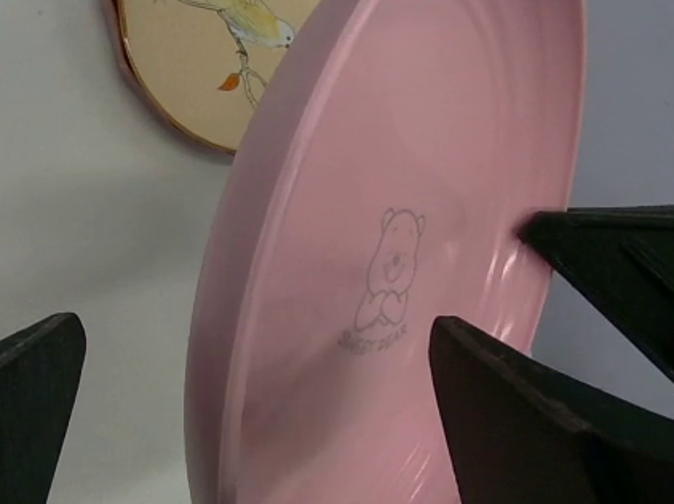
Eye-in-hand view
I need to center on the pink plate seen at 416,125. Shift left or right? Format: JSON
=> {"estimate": "right"}
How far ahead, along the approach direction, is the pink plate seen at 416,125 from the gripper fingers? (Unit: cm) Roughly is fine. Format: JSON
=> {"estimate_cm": 5}
